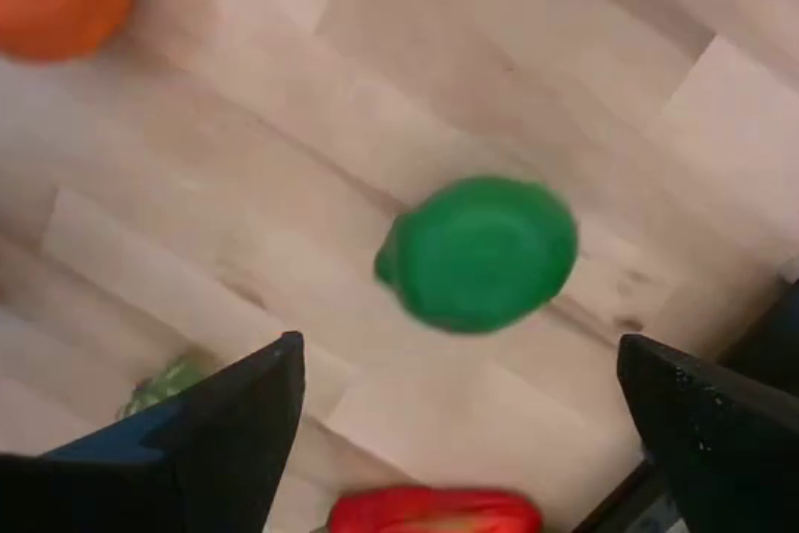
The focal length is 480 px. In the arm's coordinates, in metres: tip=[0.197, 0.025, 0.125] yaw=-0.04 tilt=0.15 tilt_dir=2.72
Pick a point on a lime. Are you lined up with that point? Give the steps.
Lime: pixel (480, 252)
Where the gripper would land: (480, 255)
Offset right in the image ≈ 0.000 m
Offset up in the image ≈ 0.001 m
Image right, in the arm's axes = (cos(yaw), sin(yaw)) = (cos(-0.04), sin(-0.04)) = (0.999, -0.040)
Image up, in the arm's axes = (-sin(yaw), cos(yaw)) = (0.040, 0.999)
Move = offset right × image right + offset up × image up = 0.000 × (0.999, -0.040) + 0.001 × (0.040, 0.999) = (0.000, 0.001) m
New position = tip + move = (0.197, 0.025) + (0.000, 0.001) = (0.197, 0.026) m
Distance to move = √(0.000² + 0.001²) = 0.001 m
Lined up (within 0.02 m)? 0.001 < 0.02, so yes
